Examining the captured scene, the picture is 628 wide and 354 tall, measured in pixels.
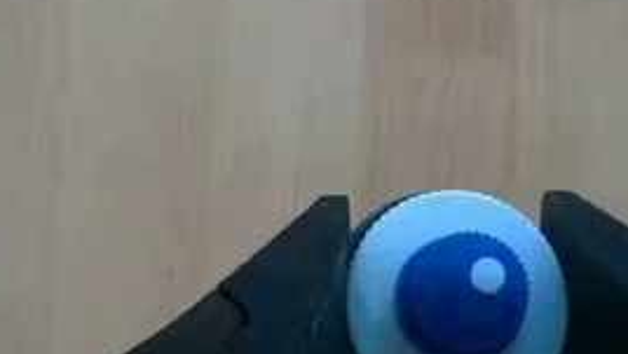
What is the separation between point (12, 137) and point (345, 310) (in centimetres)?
18.3

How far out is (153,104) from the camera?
24.0cm

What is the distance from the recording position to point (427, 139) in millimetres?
235

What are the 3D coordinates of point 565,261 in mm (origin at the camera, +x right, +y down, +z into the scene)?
(30, 10, 89)

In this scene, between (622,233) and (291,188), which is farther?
(291,188)

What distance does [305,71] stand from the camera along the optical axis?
0.237m

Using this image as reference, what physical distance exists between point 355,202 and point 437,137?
0.107 ft

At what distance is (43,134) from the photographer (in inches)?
9.56

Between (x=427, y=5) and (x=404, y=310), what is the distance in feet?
0.539

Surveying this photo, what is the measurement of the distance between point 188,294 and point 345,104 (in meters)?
0.076

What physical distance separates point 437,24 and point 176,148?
3.55 inches

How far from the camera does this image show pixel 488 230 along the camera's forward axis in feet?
0.299

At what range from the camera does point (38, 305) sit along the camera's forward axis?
9.58 inches

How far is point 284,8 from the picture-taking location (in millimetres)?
237

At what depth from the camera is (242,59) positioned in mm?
238

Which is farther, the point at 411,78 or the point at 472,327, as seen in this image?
the point at 411,78

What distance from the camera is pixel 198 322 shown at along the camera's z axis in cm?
7.0

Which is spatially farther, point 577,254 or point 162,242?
point 162,242

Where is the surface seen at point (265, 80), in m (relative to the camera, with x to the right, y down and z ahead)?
(-0.015, -0.030, 0.238)

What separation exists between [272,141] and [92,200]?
0.059 meters

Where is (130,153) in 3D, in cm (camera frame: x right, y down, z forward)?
(-5.7, -0.8, 24.1)
